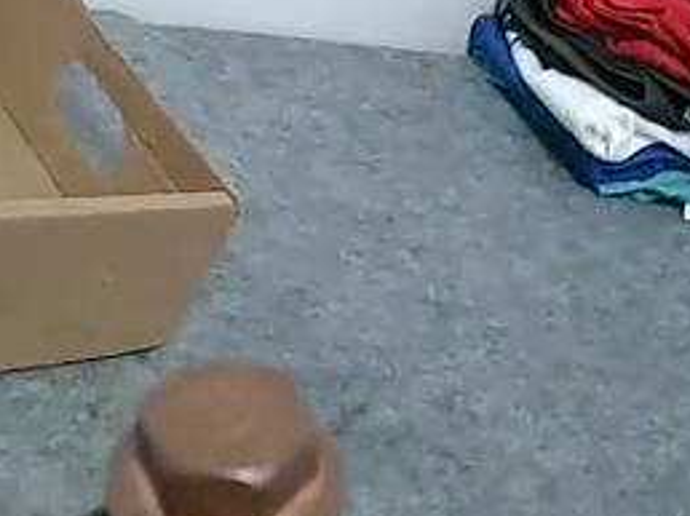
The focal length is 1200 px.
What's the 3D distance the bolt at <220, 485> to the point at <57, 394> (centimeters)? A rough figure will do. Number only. 29
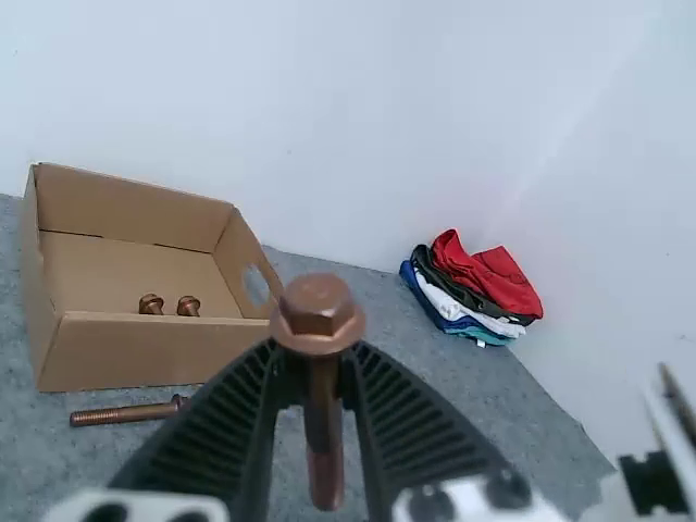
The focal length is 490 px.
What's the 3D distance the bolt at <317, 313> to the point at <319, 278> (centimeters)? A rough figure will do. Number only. 1
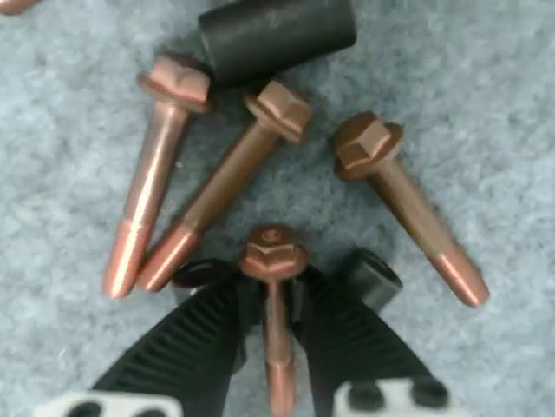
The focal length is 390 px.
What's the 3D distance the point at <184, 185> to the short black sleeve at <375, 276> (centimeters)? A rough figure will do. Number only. 6
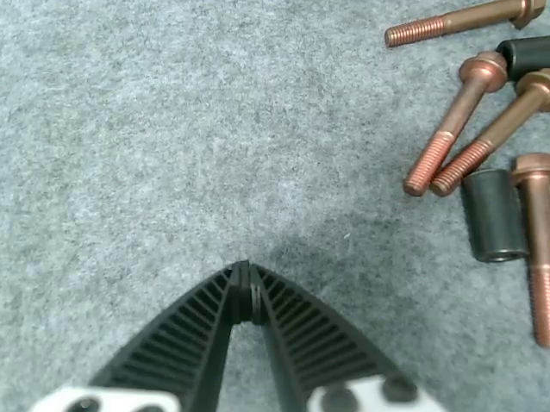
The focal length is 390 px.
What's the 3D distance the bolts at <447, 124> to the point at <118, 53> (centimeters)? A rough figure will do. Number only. 17
